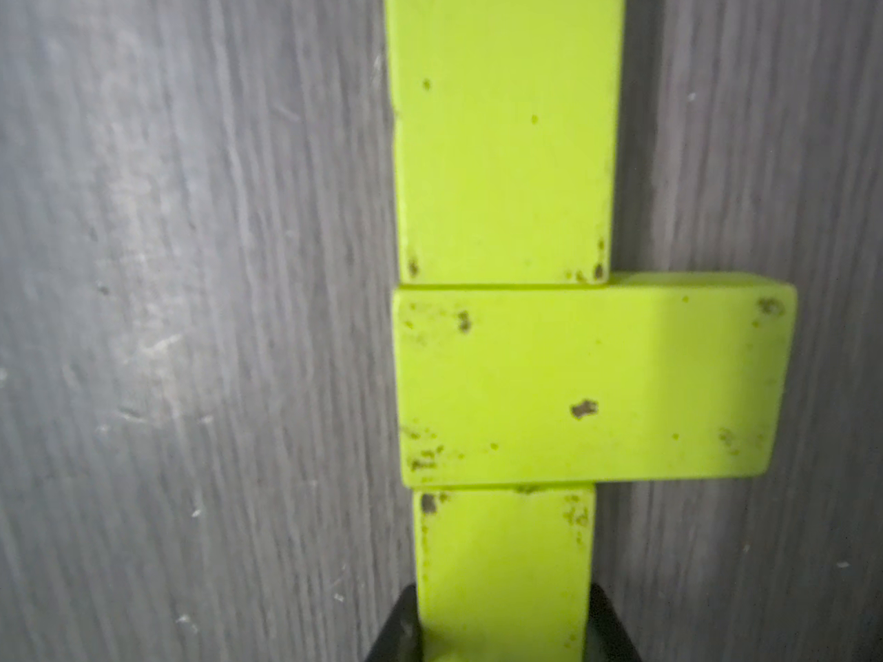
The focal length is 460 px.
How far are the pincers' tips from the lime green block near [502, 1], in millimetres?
98

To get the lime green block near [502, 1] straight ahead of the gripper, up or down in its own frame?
up

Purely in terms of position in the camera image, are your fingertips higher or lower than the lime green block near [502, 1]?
lower

